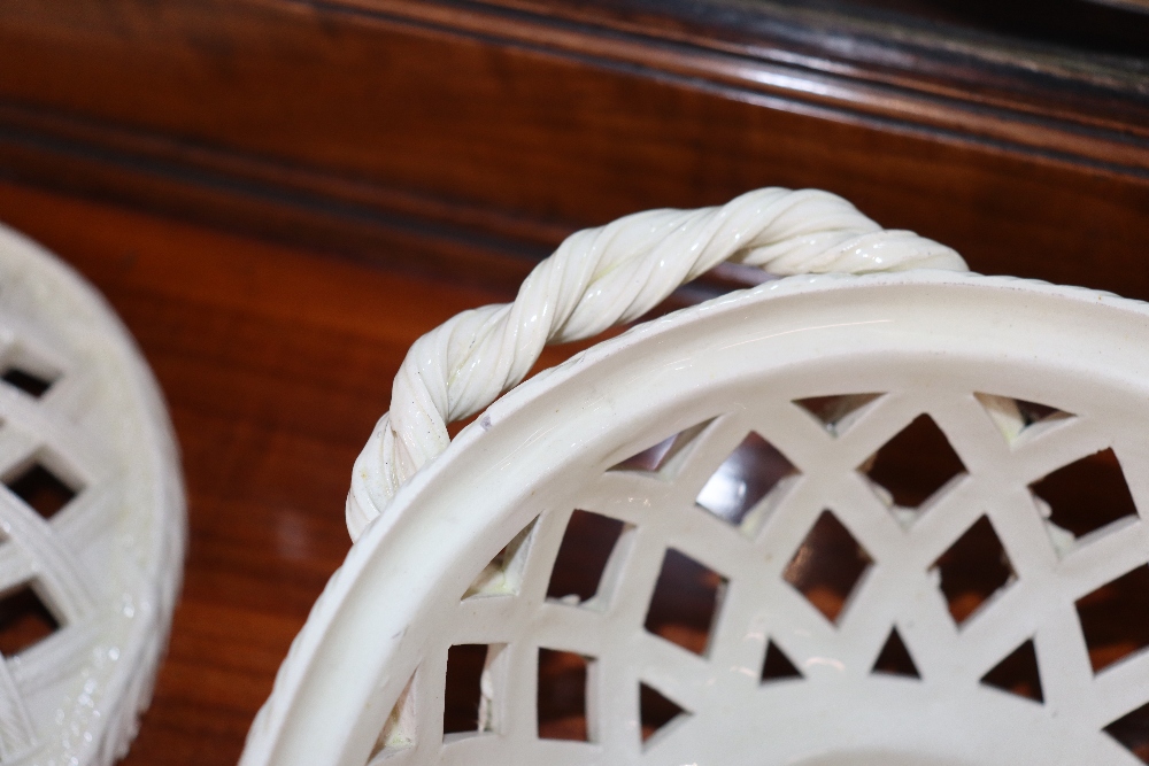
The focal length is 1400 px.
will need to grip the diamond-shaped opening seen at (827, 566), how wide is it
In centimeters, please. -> Approximately 1.2 cm
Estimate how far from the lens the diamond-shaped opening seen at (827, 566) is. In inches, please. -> Approximately 7.9 in
